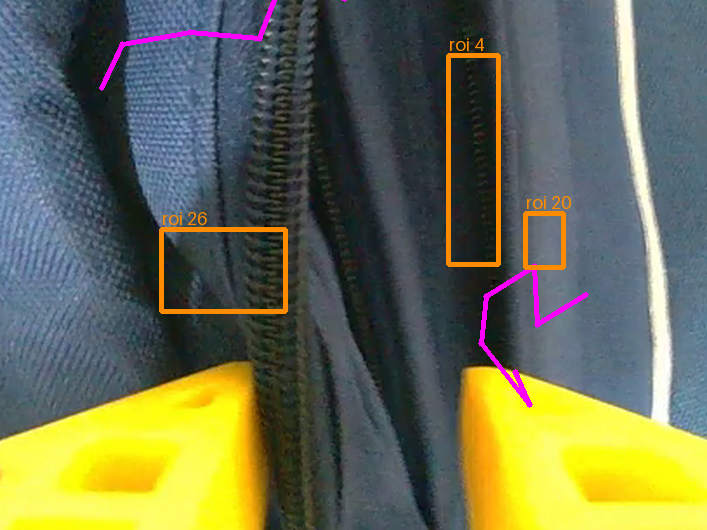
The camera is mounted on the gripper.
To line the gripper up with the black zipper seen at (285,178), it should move 0.4 inches to the left and 1.4 inches up.
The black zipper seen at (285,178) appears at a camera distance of 3.1 inches.
